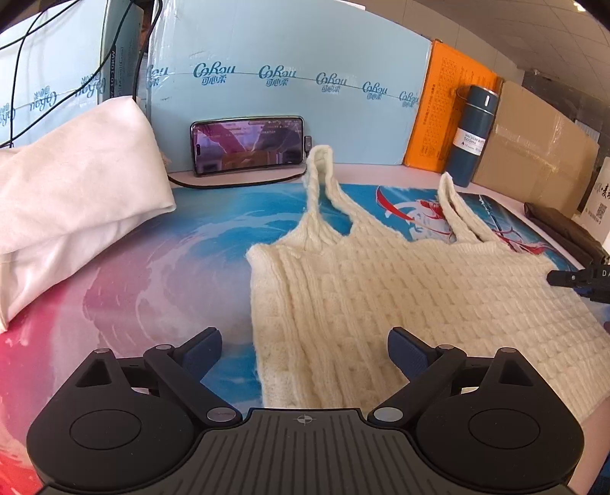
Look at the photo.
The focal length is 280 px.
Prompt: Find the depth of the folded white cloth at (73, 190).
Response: 0.150 m

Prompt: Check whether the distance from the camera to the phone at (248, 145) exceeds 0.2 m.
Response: yep

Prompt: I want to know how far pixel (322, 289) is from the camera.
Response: 0.188 m

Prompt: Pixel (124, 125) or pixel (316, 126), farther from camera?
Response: pixel (316, 126)

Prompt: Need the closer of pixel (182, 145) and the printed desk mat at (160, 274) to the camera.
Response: the printed desk mat at (160, 274)

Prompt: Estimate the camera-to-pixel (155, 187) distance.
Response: 0.197 m

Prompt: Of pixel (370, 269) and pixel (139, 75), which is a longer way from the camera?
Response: pixel (139, 75)

